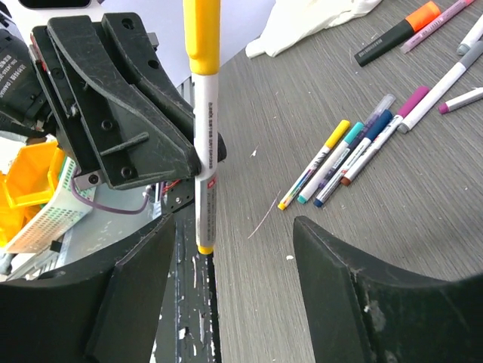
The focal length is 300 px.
(1) From the wrist camera, does the blue cap at (x=386, y=116) show up left or right of the gripper?
Solution: Right
(2) By how much, and which way, is the yellow cap at (x=201, y=13) off to the side of the gripper (centimetres)?
Solution: Left: 0.9 centimeters
(3) Tell me the gap between the fingertips and the teal cap at (x=358, y=128). Measure in centimetres.
Solution: About 27.5 centimeters
